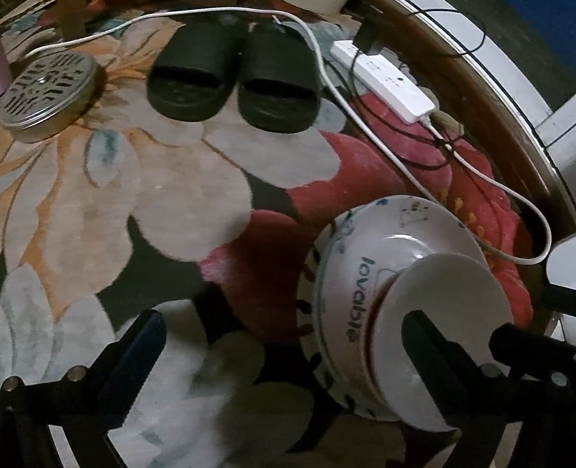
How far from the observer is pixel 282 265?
0.796 feet

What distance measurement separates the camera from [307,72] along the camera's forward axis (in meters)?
0.296

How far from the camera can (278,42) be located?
28.7 centimetres

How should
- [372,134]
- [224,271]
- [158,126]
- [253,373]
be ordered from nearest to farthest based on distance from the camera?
[253,373] → [224,271] → [158,126] → [372,134]

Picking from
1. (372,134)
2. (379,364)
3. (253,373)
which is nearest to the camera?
(379,364)

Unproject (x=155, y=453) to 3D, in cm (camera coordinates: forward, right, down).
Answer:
(15.2, -10.3, 17.2)

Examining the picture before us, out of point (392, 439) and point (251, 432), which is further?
point (392, 439)

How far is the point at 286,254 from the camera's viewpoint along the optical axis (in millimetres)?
248

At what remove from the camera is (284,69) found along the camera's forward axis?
0.281 meters

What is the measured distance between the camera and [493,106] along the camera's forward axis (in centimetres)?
38.6

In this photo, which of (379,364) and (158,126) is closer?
(379,364)

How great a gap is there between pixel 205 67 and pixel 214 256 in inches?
7.71

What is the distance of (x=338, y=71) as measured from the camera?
14.75 inches

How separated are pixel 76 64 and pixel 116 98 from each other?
3.01 inches

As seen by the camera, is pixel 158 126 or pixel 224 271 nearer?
pixel 224 271

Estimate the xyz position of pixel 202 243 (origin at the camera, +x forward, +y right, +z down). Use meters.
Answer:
(0.230, -0.071, 0.008)

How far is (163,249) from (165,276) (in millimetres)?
22

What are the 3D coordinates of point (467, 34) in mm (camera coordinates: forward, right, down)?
(378, 365, -402)

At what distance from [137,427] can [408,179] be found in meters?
0.387

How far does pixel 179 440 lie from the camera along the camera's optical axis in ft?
0.536

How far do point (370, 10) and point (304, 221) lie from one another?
0.362 metres

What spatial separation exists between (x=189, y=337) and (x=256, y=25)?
0.437 m

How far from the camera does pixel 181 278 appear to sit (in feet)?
0.702
